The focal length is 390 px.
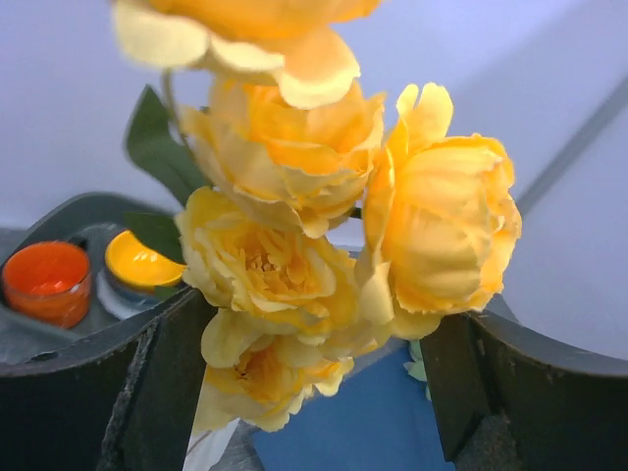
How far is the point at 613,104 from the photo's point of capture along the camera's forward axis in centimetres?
75.3

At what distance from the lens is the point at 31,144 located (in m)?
0.530

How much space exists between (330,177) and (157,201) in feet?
2.079

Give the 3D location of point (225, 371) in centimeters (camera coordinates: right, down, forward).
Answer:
(-3.3, 4.7, 13.3)

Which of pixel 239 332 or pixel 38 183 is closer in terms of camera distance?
pixel 239 332

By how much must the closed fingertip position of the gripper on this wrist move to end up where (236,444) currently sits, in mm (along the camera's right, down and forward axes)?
(-101, 240, 327)

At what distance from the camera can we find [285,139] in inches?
3.53

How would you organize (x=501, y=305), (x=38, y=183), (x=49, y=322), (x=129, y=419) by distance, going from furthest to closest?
(x=501, y=305) > (x=38, y=183) > (x=49, y=322) > (x=129, y=419)

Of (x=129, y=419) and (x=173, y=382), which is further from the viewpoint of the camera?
(x=173, y=382)

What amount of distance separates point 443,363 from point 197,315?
0.257 feet

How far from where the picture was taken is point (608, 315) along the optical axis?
747 millimetres

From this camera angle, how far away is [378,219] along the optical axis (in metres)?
0.086

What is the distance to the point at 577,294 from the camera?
0.801 metres

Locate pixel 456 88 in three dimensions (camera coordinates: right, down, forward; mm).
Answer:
(234, -253, 652)

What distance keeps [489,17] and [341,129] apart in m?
0.630

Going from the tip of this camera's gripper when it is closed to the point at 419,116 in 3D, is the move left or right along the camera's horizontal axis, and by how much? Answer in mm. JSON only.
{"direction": "right", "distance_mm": 27}

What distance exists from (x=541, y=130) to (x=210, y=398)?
2.789 ft

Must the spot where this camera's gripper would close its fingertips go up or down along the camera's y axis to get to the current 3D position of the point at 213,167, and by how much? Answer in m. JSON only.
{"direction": "up", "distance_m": 0.036}

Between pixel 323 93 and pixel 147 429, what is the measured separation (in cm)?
8.7

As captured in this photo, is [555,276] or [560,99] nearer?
[560,99]

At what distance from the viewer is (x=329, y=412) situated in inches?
21.65

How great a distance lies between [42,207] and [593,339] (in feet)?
3.394

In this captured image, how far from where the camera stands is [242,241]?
0.367 feet

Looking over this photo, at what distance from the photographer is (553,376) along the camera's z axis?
6.1 cm

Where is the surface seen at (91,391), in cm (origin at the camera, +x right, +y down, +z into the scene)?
(-4.1, 2.8, 6.8)

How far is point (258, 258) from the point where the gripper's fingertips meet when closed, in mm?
43

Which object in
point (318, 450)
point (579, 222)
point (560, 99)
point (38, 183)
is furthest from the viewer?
point (579, 222)
